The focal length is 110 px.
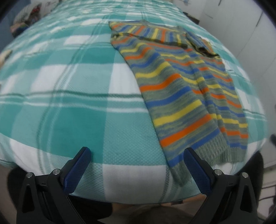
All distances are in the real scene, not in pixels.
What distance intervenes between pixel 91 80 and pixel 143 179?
165mm

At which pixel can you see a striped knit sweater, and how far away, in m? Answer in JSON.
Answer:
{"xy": [183, 90], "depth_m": 0.151}

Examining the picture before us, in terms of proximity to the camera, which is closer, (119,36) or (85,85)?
(85,85)

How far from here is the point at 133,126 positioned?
13.9cm

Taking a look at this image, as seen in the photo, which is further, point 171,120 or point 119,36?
point 119,36

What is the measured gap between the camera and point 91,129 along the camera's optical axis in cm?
12.9

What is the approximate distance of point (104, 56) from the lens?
20.6 centimetres

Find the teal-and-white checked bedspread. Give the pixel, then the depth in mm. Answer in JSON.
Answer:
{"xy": [65, 104], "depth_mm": 138}

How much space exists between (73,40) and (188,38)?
384 mm

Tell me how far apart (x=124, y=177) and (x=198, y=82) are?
7.98 inches

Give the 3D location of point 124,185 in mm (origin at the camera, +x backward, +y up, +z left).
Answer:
(-109, -85, 16)

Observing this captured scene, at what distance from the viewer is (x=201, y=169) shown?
7.0 centimetres

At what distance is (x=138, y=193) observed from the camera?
0.111 m

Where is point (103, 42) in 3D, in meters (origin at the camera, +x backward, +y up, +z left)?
(-0.238, 0.181, 0.090)

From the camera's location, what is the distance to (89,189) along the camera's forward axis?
0.100m

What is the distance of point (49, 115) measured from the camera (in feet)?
0.408

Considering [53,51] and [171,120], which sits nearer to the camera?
[171,120]

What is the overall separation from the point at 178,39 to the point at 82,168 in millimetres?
395

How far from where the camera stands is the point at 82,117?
13.3 cm
